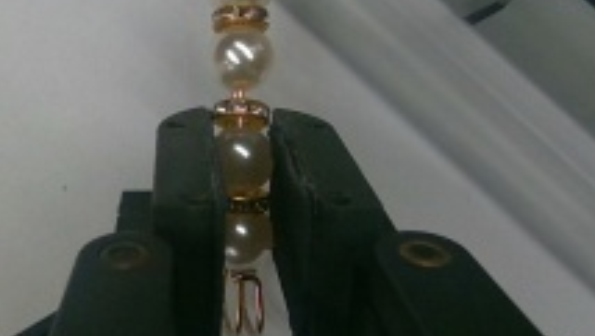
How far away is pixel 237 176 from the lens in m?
0.10

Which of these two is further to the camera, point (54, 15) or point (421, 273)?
point (54, 15)

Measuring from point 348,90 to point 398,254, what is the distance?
0.214 feet

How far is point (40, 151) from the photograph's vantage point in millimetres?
124

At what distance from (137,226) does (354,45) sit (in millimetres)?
72

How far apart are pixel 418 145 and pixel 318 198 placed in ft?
0.20

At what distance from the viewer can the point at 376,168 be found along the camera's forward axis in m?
0.13

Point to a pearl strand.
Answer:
[240,106]

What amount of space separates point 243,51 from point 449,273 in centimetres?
4.7

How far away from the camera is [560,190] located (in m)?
0.14

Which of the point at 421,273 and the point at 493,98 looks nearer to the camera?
the point at 421,273

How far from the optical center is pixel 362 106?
13.4cm

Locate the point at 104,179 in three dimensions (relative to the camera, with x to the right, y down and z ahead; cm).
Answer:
(-4.2, 0.3, 12.6)

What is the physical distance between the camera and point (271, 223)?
0.10 m

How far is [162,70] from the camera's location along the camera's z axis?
12.8 centimetres

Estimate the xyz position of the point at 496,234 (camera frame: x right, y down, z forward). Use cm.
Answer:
(4.1, 1.4, 13.7)

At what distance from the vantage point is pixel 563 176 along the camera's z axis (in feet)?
0.46

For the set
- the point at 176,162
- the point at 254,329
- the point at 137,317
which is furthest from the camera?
the point at 254,329
